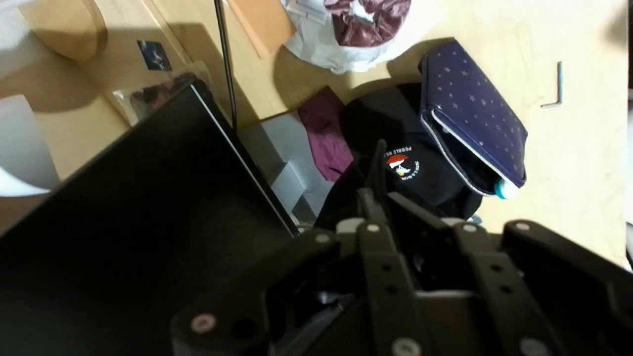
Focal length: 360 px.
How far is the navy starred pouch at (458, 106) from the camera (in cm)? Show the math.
Physical span ≈ 19.0 cm
Edges: (423, 57), (518, 188)
Apparent span = √((518 - 423)² + (188 - 57)²) = 162 px
Distance = focal length · physical span / apparent span = 360 · 19.0 / 162 = 42.2 cm
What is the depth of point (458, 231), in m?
0.12
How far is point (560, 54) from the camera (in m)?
0.42
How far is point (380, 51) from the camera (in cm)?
46.0
